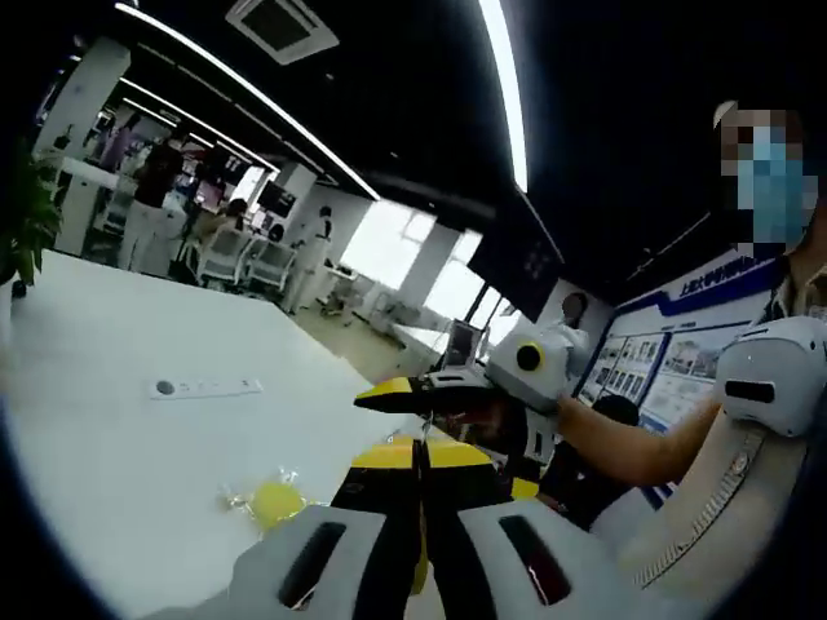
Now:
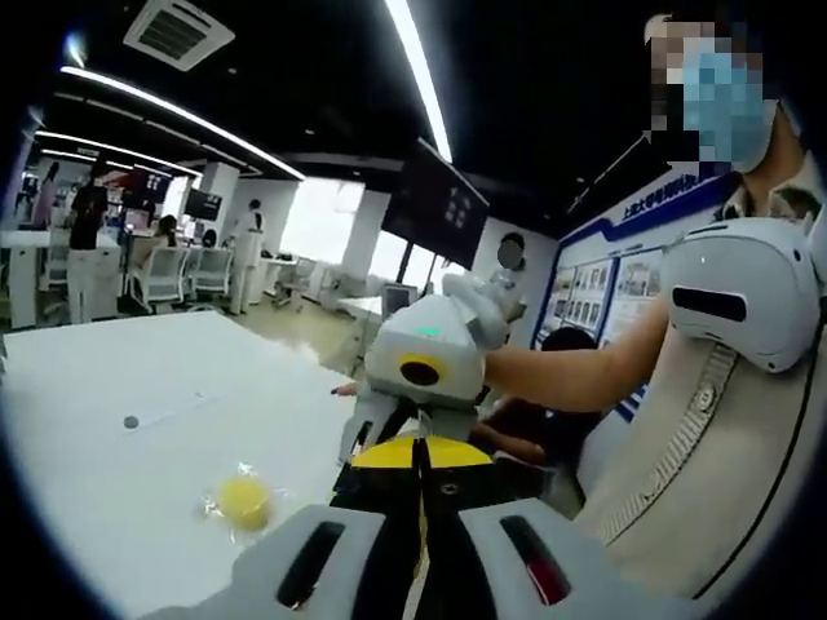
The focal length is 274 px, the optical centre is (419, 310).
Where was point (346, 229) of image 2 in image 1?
[410, 257]
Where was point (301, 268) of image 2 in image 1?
[359, 284]
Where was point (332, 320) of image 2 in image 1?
[379, 343]
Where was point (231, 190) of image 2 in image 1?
[306, 193]
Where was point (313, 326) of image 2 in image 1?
[358, 343]
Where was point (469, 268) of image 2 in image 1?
[535, 319]
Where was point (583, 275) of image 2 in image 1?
[632, 346]
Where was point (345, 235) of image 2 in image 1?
[408, 263]
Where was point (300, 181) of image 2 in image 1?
[374, 200]
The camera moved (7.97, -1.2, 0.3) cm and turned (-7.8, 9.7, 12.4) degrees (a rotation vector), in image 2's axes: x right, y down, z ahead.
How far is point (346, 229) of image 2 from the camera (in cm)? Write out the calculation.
Same point in image 1: (410, 257)
Lens distortion: small
Without the rotation = (410, 257) rotated by (7.8, -9.7, -12.4) degrees = (346, 224)
Shift in y = 224 − 229 = -5 px, too small to triangulate
Estimated depth ≈ 517.6 cm
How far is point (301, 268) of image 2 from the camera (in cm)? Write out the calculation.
Same point in image 1: (359, 284)
Lens distortion: too large to triangulate
Estimated depth ≈ 461.0 cm
